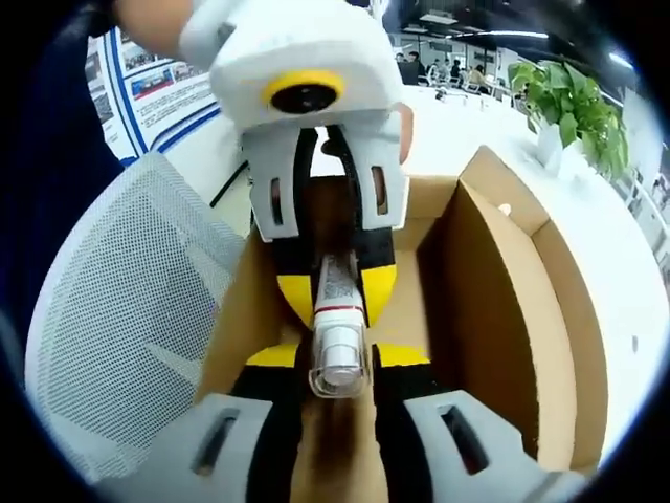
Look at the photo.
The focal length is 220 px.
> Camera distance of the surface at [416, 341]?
approximately 16.2cm
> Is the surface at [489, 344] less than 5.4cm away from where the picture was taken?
no
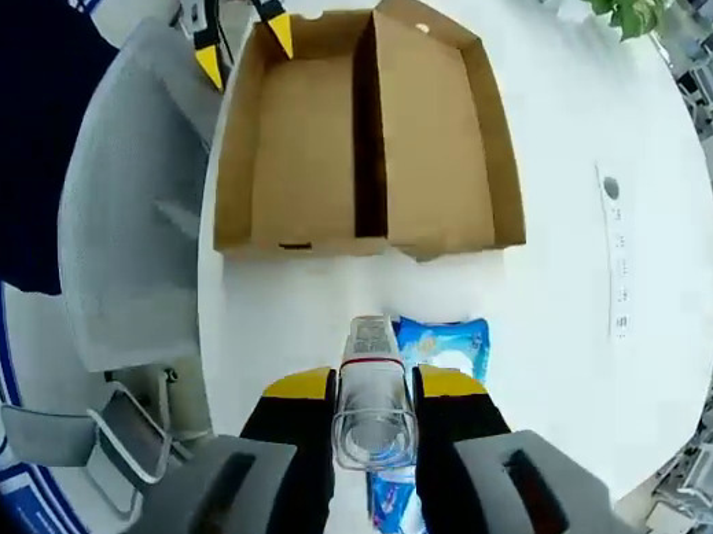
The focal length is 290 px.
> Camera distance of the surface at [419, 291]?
approximately 31.5cm
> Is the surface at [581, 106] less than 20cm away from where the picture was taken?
no
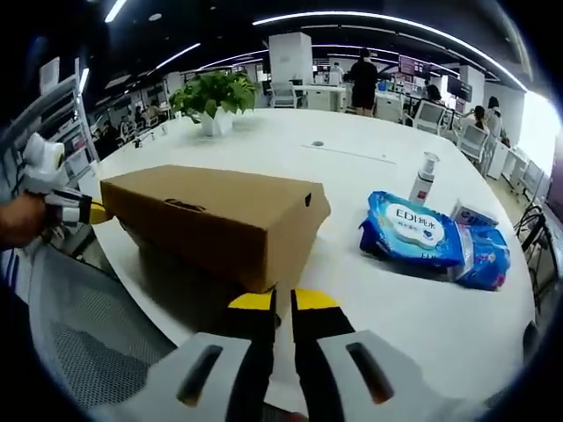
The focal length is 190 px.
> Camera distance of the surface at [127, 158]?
approximately 75.0cm
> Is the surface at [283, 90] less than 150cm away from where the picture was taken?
no
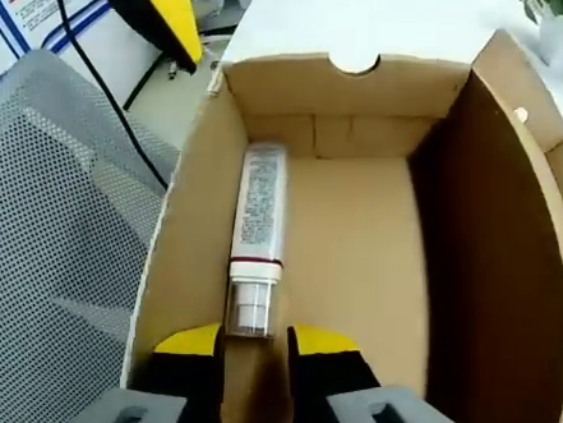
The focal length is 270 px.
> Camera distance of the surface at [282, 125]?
approximately 16.9cm
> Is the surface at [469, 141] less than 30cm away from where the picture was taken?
yes
